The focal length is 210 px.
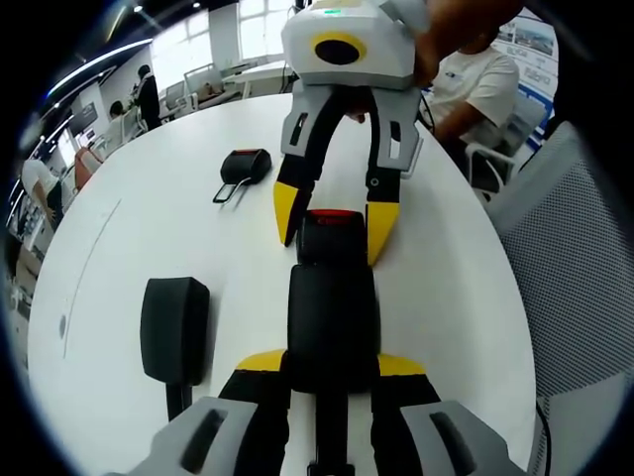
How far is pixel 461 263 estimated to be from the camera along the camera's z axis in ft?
0.523

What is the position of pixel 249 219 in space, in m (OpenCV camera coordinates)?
(-0.070, -0.034, 0.180)

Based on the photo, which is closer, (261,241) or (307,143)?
(307,143)

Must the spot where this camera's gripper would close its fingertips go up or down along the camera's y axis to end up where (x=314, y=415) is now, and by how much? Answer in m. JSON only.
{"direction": "down", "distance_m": 0.033}

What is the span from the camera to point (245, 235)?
0.170 m

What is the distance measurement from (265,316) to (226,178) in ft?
0.538

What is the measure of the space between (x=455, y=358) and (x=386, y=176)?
0.135 m

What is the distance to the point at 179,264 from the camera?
15.3 centimetres

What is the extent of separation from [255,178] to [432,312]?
0.210 metres

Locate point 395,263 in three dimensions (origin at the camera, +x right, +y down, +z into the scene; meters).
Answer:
(0.053, 0.004, 0.158)

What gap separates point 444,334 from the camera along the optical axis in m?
0.126

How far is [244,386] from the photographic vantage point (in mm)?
71

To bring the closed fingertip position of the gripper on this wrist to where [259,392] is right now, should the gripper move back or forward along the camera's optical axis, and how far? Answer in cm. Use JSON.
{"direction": "back", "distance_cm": 4.7}

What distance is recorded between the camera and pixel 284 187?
0.493ft

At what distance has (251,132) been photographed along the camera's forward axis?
11.57 inches

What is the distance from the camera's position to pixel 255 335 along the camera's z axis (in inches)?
4.93

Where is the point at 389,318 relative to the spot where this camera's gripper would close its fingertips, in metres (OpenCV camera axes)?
(0.039, -0.017, 0.018)

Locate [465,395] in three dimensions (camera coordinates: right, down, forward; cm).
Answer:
(9.6, 9.6, 10.0)

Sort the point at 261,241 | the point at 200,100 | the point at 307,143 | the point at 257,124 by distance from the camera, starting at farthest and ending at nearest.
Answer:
the point at 200,100 → the point at 257,124 → the point at 261,241 → the point at 307,143

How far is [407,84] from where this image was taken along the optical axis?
95 mm

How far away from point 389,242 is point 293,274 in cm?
8.7

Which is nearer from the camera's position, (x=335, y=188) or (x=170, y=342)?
(x=170, y=342)

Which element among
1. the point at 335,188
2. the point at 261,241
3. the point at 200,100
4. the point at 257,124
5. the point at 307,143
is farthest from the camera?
the point at 200,100

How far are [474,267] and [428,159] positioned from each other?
0.180m

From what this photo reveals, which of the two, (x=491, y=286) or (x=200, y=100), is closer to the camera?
(x=491, y=286)

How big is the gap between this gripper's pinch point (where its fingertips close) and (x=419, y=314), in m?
0.067

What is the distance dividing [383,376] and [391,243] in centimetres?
11.2
